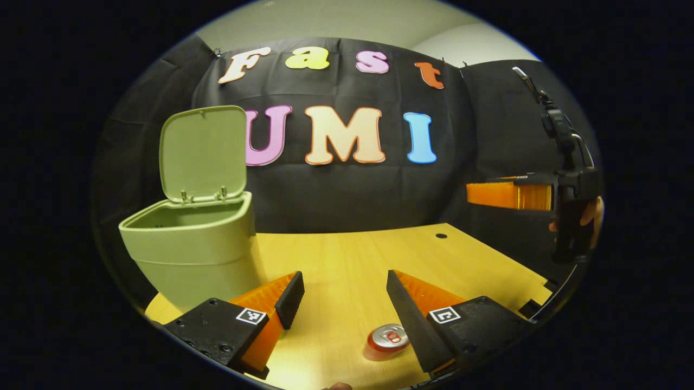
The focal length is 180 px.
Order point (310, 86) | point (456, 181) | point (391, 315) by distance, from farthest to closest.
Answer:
point (456, 181), point (310, 86), point (391, 315)

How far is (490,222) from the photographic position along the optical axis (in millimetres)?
629

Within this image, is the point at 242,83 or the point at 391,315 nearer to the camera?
the point at 391,315

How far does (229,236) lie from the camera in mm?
139

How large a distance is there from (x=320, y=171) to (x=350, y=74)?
1.882ft

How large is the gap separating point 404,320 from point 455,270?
42.5 centimetres

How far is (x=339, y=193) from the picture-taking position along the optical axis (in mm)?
723

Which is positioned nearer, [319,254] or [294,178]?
[319,254]

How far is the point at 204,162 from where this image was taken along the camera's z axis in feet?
0.76

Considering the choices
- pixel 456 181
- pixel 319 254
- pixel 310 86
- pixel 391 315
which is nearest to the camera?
pixel 391 315

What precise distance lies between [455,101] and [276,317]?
42.49 inches

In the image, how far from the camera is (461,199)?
0.69m

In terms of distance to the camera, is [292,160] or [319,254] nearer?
[319,254]

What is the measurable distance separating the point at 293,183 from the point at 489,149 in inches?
37.65

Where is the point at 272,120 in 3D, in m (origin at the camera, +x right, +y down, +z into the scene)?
(-0.318, -0.371, 0.617)

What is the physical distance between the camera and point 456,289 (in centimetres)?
29.7

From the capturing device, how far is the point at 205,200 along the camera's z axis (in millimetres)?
249

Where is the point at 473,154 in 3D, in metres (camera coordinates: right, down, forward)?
(0.638, -0.246, 0.670)

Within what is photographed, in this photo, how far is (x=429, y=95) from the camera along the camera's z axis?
26.67 inches

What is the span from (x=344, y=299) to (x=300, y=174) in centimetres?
54.7

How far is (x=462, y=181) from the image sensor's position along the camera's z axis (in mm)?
690

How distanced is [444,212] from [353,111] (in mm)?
677

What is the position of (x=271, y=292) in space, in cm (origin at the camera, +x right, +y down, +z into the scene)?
(-5.4, 7.8, 9.6)
